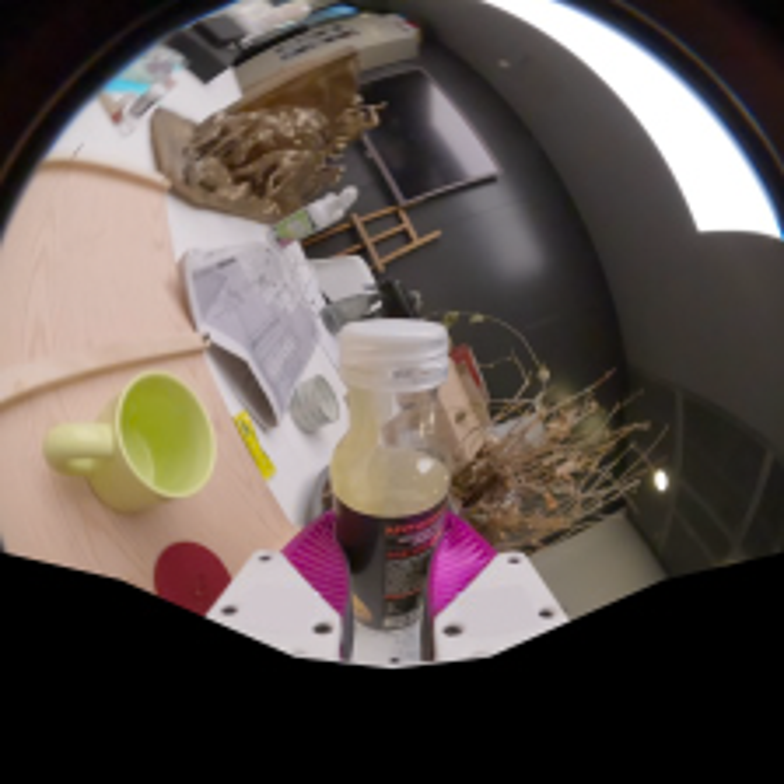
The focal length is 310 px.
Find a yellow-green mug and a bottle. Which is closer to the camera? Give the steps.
Yellow-green mug: at (152, 442), depth ~ 18.2 cm
Bottle: at (390, 477), depth ~ 9.5 cm
Comparison: 9.5 < 18.2
Answer: bottle
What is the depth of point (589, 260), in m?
2.093
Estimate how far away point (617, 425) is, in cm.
260.5
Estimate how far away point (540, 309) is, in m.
2.274
